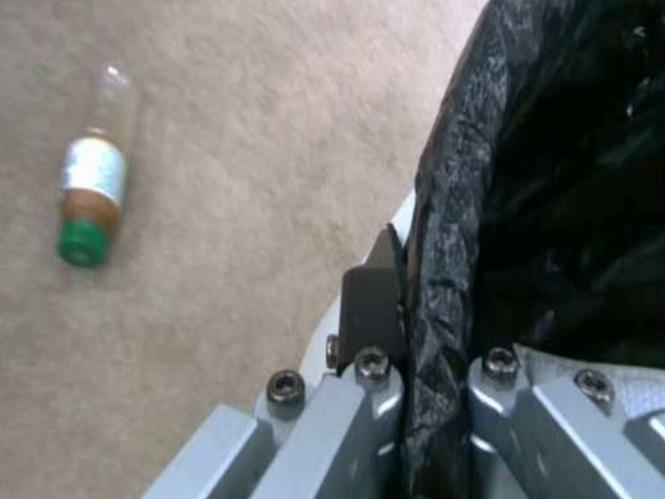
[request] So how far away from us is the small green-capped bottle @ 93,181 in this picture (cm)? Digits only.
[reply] 42.6
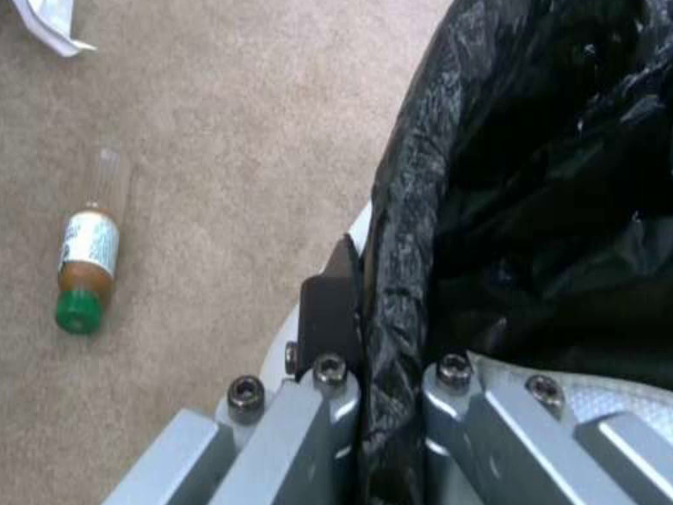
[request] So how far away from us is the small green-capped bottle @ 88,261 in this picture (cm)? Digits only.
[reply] 40.7
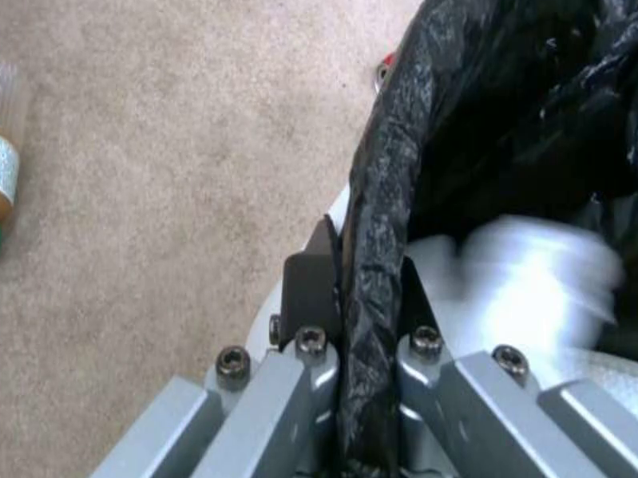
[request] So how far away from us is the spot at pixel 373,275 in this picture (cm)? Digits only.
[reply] 9.8
